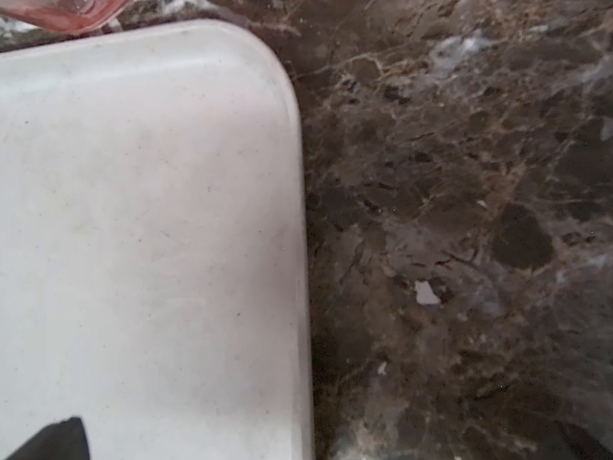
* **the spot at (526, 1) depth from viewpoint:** 13cm
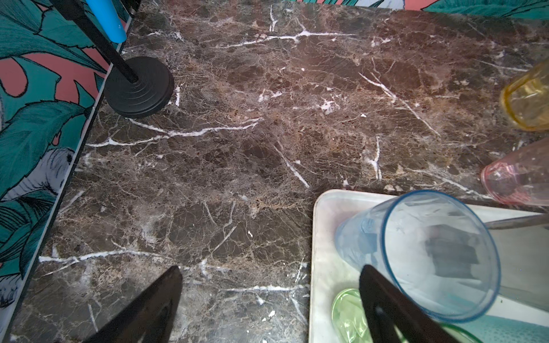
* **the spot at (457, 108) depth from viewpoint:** 34cm
